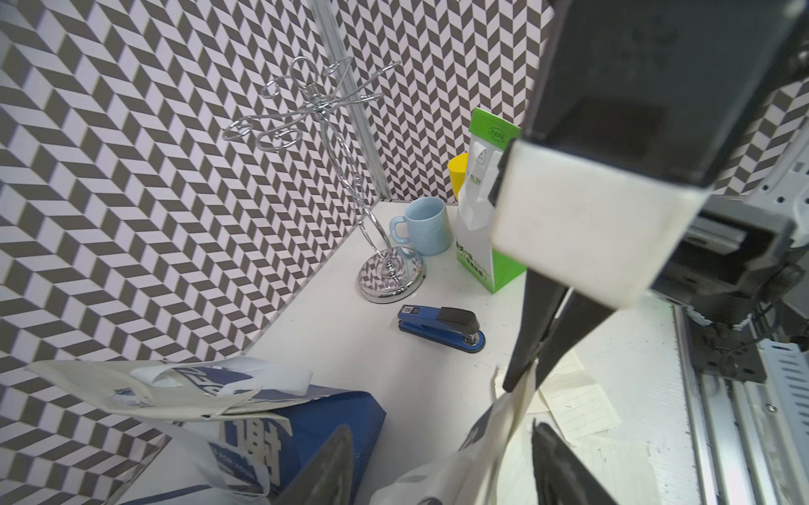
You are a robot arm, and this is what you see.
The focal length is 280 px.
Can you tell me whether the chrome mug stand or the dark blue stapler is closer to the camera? dark blue stapler
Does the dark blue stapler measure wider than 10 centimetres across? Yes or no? no
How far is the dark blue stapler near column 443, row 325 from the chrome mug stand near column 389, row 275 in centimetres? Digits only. 19.2
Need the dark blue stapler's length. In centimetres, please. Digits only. 14.7
